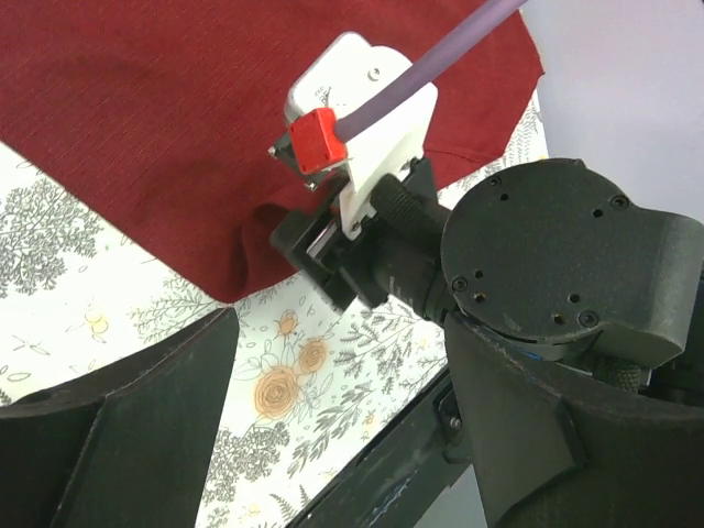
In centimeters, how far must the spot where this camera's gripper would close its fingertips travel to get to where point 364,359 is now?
25.8

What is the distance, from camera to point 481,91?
47.8 centimetres

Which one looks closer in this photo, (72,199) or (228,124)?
(72,199)

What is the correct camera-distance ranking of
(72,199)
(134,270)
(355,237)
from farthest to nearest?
(134,270) > (72,199) > (355,237)

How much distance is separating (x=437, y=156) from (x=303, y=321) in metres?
0.222

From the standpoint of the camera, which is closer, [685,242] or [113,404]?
[113,404]

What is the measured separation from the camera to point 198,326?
125 millimetres

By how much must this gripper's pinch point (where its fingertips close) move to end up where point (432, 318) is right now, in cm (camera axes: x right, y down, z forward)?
(4.6, 0.7, 6.4)

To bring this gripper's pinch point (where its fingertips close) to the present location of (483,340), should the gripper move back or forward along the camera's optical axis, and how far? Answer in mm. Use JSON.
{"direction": "back", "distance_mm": 37}

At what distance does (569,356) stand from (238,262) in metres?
0.227

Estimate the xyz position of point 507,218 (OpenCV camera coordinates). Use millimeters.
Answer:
(51, -15, 133)

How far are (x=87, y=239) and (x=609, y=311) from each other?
262 millimetres

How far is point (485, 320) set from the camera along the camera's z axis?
0.426ft

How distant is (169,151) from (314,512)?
31.4cm

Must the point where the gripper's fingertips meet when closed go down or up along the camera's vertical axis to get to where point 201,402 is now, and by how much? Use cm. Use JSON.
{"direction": "down", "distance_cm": 1.8}

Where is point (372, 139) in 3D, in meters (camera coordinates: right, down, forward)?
(0.011, -0.049, 0.165)

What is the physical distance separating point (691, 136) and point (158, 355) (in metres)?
0.633

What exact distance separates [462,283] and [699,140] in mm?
548

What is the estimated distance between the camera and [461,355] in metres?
0.131

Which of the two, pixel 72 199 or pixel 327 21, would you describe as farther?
pixel 327 21

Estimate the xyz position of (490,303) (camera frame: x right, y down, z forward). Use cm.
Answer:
(4.4, 1.1, 13.0)

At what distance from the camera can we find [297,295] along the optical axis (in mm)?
346

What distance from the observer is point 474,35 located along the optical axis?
142mm

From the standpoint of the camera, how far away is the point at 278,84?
323 mm

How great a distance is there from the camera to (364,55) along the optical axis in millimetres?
164

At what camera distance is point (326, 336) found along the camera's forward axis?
14.47 inches

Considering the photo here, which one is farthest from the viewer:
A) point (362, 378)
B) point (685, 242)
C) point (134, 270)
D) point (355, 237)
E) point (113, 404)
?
point (362, 378)
